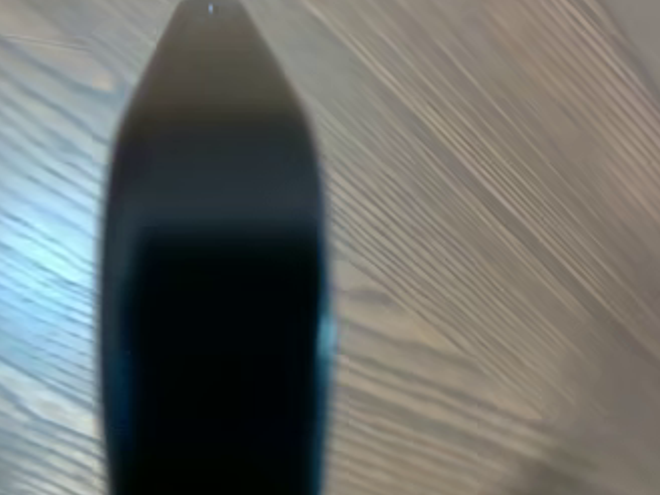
Input: Which has the larger distance to the camera, the spot at pixel <542, 357> or the spot at pixel <309, 37>?
Output: spot at pixel <542, 357>
Input: how far away is the spot at pixel <532, 367> from the camera in this shot
Use meters. Round it.
Output: 0.45
Input: What is the true 3D distance from the spot at pixel <3, 177> to the spot at pixel <532, 367>? Use meters. Round it.
Output: 0.35
Input: Depth estimate for the spot at pixel <514, 273>, please. Use meters. Round it.
Output: 0.43
Input: Tell me whether the spot at pixel <346, 475> is closer to the camera than the spot at pixel <75, 349>. True or false?
Output: False.
Input: Distance of the spot at pixel <309, 37> relative to the spot at pixel <514, 273>? Use meters. Round it.
Output: 0.20
Input: the depth at the spot at pixel <3, 177>? Use meters. Round it.
Output: 0.23
Input: Not the pixel distance, the real one: how far is the spot at pixel <542, 357> from the spot at pixel <75, 349>? Use meters. Round it.
Output: 0.32
